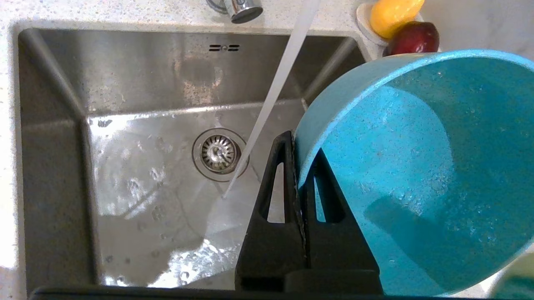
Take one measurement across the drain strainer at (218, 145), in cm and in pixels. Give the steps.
Real size ≈ 11.1 cm
Endpoints: (206, 176), (225, 128)
Size in pixels = √((225 - 206)² + (176 - 128)²) = 52 px
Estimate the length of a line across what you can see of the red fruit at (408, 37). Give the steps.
Real size ≈ 7.0 cm
Endpoints: (391, 39), (438, 35)
Size in pixels = √((438 - 391)² + (39 - 35)²) = 47 px
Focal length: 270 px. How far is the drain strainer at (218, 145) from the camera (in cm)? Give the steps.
Distance from the camera = focal length · real size / size in pixels = 270 · 11.1 / 52 = 57.6 cm
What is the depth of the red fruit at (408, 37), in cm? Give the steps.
Distance from the camera = focal length · real size / size in pixels = 270 · 7.0 / 47 = 40.2 cm
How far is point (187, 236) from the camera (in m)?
0.486
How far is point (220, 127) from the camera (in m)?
0.578
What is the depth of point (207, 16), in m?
0.395
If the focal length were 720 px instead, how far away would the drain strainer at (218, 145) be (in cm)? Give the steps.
Distance from the camera = focal length · real size / size in pixels = 720 · 11.1 / 52 = 153.7 cm
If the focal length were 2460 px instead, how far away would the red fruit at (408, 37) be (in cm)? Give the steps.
Distance from the camera = focal length · real size / size in pixels = 2460 · 7.0 / 47 = 366.4 cm
